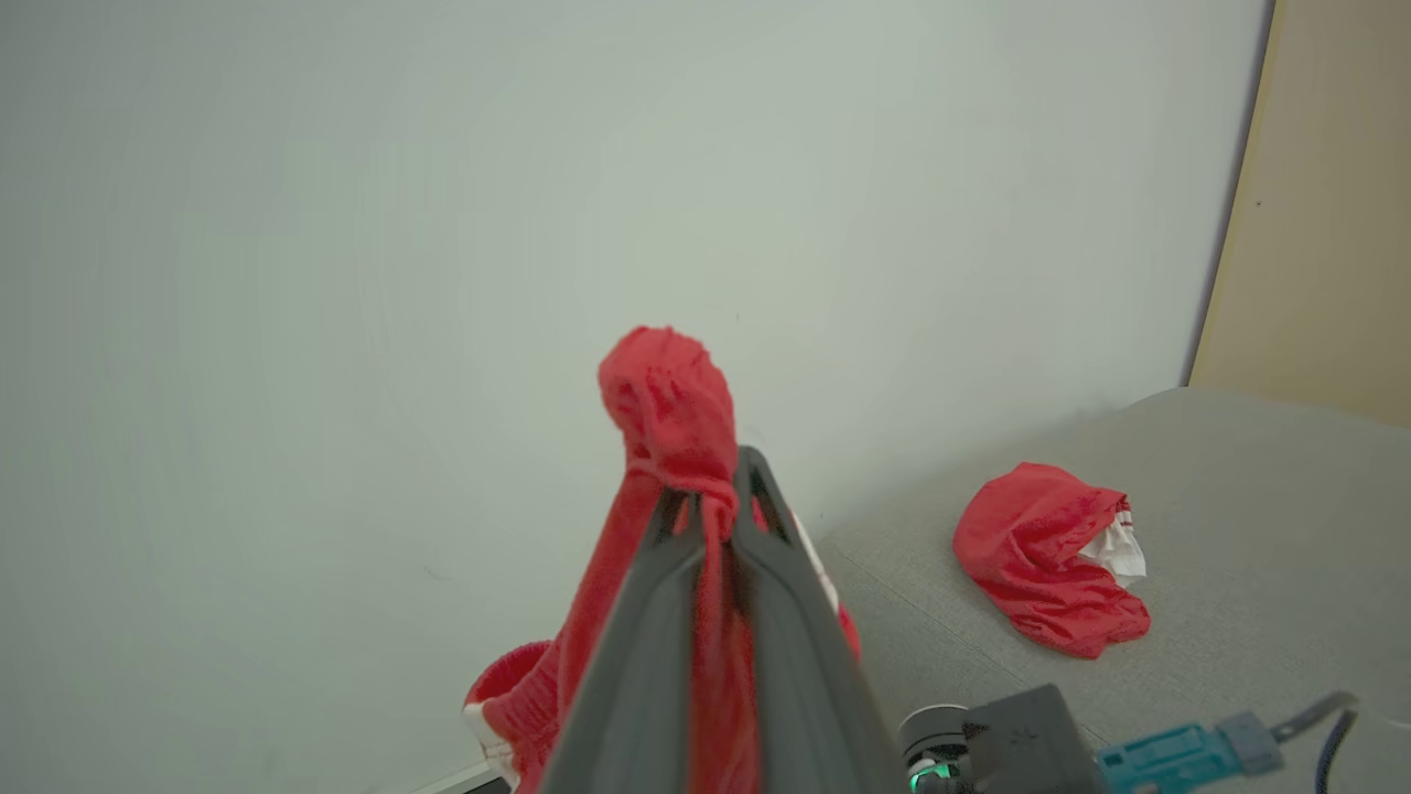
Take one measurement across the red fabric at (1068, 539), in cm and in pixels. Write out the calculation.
True size: about 15.5 cm
Opposite edges: (1029, 636), (1090, 486)
Size in the image = sqrt((1090 - 1029)^2 + (636 - 486)^2) = 162 px
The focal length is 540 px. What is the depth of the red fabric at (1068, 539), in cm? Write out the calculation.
Distance = focal length * true size / size in the image = 540 * 15.5 / 162 = 51.7 cm
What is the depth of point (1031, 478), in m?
0.559
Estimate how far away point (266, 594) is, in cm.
51.7
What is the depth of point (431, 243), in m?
0.507
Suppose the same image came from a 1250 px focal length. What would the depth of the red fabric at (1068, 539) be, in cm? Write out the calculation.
Distance = focal length * true size / size in the image = 1250 * 15.5 / 162 = 119.6 cm
